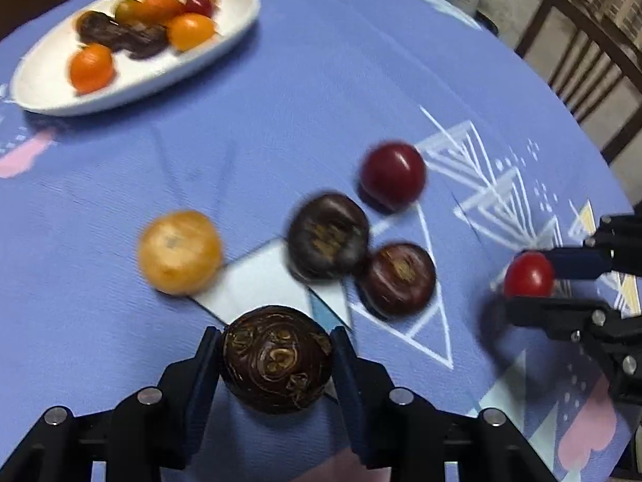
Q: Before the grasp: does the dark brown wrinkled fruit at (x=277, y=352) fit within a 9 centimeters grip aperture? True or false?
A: true
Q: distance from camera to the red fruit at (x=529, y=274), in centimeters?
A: Roughly 11.6 centimeters.
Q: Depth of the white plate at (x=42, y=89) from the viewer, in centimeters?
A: About 21.7 centimeters from the camera.
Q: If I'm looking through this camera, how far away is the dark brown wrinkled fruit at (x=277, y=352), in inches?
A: The depth is 4.0 inches.
